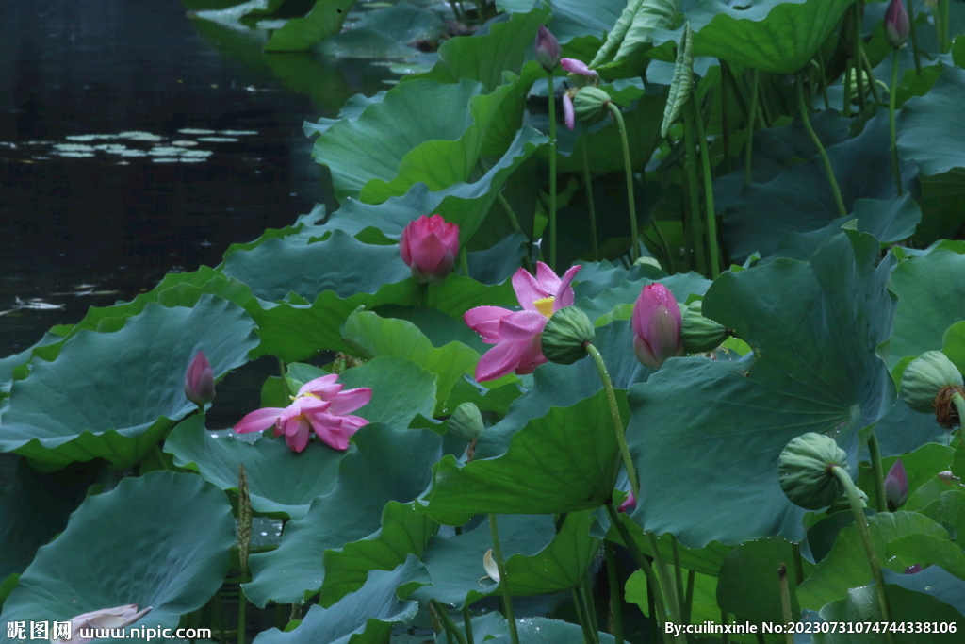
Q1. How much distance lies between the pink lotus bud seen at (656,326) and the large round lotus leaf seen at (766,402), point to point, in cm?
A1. about 17 centimeters

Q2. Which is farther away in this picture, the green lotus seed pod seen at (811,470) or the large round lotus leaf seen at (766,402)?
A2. the large round lotus leaf

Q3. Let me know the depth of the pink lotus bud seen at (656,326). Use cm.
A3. about 200 centimeters

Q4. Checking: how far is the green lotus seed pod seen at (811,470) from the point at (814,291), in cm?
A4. about 38 centimeters

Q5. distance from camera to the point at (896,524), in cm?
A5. about 183 centimeters

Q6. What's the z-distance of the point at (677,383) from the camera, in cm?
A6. about 199 centimeters

